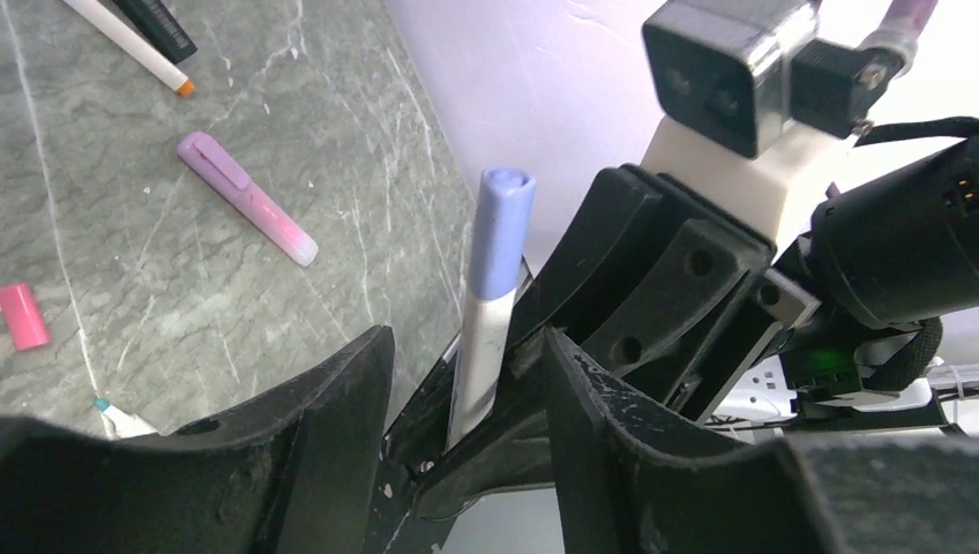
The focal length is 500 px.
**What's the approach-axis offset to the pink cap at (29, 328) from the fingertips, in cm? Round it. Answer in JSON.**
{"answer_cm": 5}

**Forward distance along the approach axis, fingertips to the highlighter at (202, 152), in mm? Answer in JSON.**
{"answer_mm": 184}

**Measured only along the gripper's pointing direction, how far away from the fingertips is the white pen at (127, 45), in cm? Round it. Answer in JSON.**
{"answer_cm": 22}

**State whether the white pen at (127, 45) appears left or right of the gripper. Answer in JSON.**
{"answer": "left"}

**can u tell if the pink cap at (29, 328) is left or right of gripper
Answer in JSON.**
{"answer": "left"}

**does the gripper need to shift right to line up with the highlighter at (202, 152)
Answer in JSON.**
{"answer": false}

